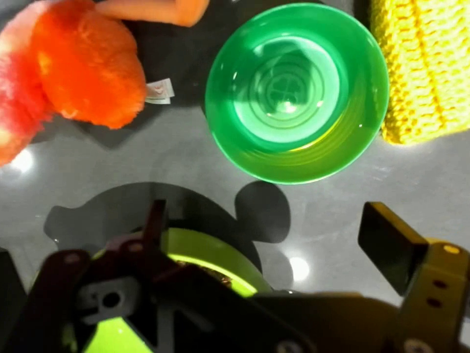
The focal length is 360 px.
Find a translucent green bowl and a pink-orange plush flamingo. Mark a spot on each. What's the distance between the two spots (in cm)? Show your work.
Translucent green bowl: at (297, 171), depth: about 27.0 cm
Pink-orange plush flamingo: at (86, 63), depth: about 22.2 cm
Difference across the image: about 15.7 cm
Depth difference = 27.0 - 22.2 = 4.8 cm
Distance = sqrt(difference across the image^2 + depth difference^2) = sqrt(15.7^2 + 4.8^2) = 16.4 cm
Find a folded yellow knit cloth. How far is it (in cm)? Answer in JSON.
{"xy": [439, 69], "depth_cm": 22.7}
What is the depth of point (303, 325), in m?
0.09
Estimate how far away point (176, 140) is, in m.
0.30
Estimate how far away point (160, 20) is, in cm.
24.8
